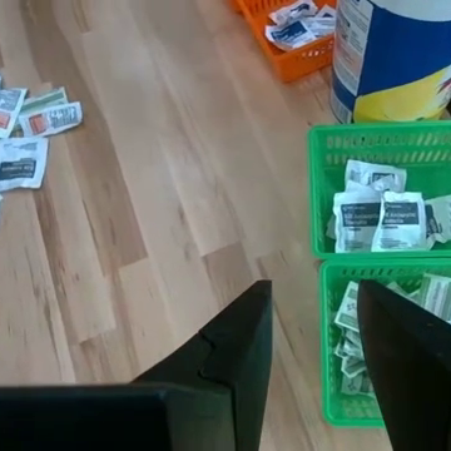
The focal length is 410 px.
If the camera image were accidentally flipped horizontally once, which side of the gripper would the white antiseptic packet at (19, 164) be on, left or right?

right

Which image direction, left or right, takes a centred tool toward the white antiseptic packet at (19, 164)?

left

